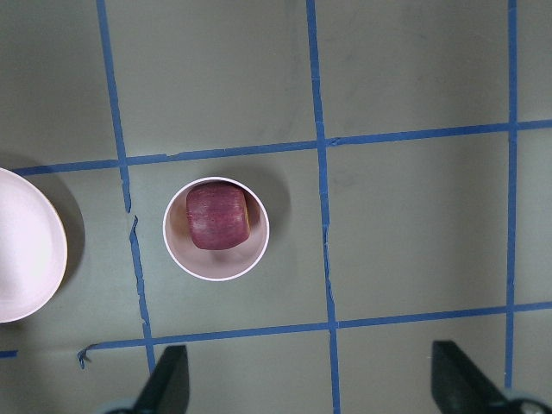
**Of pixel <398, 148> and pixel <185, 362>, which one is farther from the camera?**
Pixel <398, 148>.

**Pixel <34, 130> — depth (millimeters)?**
~478 mm.

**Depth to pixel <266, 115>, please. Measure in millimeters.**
~478 mm.

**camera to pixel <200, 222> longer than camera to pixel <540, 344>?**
No.

